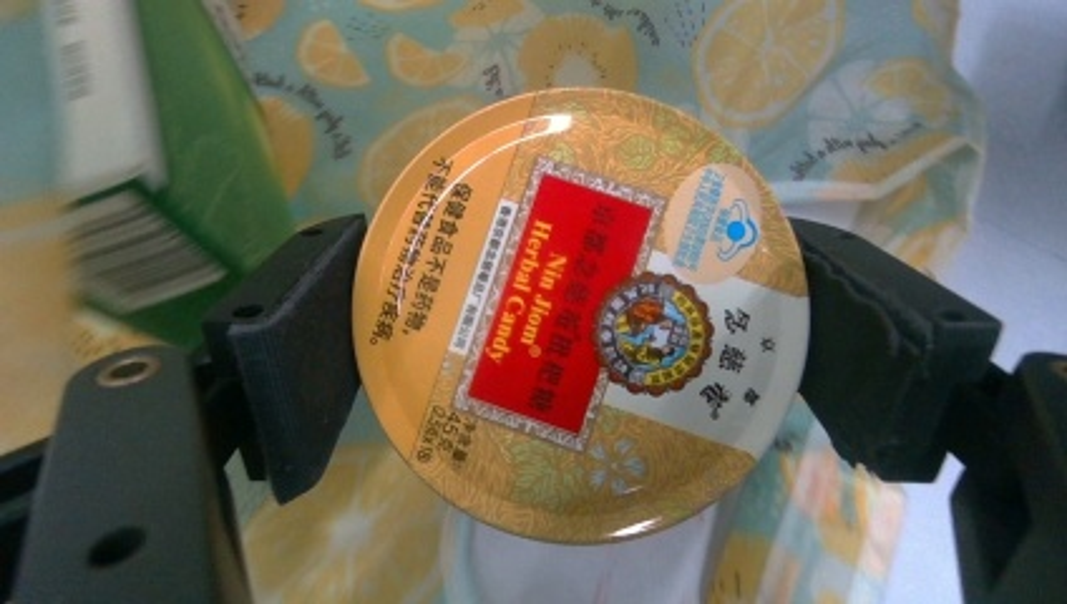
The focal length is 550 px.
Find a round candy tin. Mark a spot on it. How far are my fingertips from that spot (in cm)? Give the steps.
Where the fingertips would meet: pixel (557, 278), depth: about 10.8 cm
Round candy tin: pixel (580, 300), depth: about 7.6 cm
Forward = object depth - fingertip depth = 7.6 - 10.8 = -3.2 cm
Right of the fingertips: about 0.2 cm
Down from the fingertips: about 0.4 cm
Straight-line distance = sqrt(forward^2 + right^2 + down^2) = sqrt((-3.2)^2 + 0.2^2 + 0.4^2) = 3.2 cm
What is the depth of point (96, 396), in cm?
6.0
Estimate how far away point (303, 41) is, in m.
0.20
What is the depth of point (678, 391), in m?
0.07
